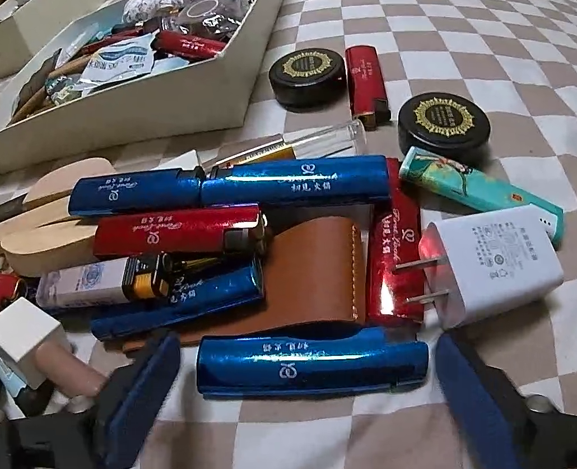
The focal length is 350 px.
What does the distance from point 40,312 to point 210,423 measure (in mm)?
100

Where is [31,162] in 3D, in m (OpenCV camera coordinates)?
(-0.227, -0.063, 0.238)

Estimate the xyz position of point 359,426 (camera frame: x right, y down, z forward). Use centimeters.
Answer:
(2.3, 6.3, 9.9)

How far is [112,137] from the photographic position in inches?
8.42

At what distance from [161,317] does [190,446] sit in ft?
0.167

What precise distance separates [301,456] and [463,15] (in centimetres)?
36.2

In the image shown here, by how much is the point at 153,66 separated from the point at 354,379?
24.2 cm

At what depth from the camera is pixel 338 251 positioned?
12.7cm

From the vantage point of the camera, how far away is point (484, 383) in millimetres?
73

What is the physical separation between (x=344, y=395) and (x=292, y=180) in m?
0.086

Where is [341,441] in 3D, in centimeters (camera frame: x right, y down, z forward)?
(1.6, 6.7, 9.7)

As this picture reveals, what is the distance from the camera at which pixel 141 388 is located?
8.2cm

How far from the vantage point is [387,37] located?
0.774 ft

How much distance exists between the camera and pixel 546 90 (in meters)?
0.178

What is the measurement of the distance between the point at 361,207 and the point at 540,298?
86 mm

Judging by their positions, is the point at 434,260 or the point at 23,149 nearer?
the point at 434,260

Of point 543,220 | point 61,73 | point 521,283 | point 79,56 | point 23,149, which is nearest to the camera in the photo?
point 521,283

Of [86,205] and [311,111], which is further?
[311,111]

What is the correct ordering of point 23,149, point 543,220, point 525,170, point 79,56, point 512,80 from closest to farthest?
1. point 543,220
2. point 525,170
3. point 512,80
4. point 23,149
5. point 79,56

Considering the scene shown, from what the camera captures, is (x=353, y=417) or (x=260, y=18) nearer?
(x=353, y=417)

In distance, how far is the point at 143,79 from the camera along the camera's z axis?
0.564 ft

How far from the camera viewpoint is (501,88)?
0.606 feet

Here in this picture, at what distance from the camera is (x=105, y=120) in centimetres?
19.9
